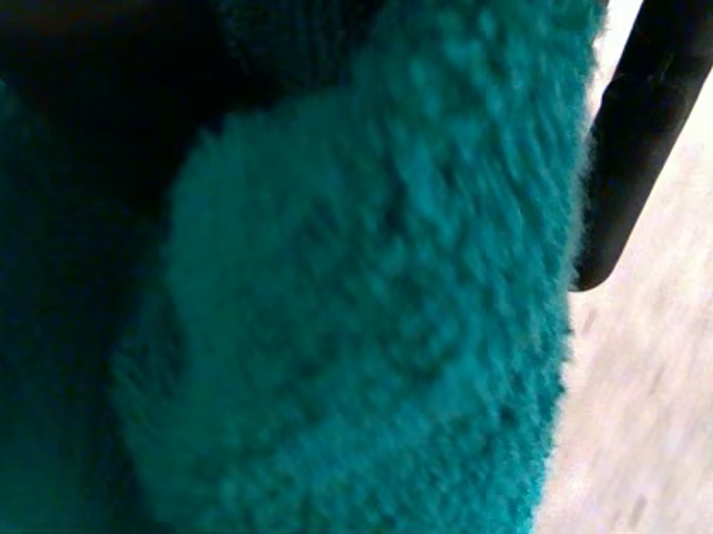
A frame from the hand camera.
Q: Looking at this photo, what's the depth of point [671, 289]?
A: around 50.5 centimeters
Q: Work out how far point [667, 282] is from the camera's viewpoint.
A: around 50.7 centimeters
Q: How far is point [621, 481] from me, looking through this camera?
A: around 45.5 centimeters
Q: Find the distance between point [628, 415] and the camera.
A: around 47.1 centimeters
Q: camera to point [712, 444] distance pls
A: around 46.6 centimeters
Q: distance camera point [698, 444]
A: around 46.6 centimeters
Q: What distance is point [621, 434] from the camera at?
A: around 46.6 centimeters
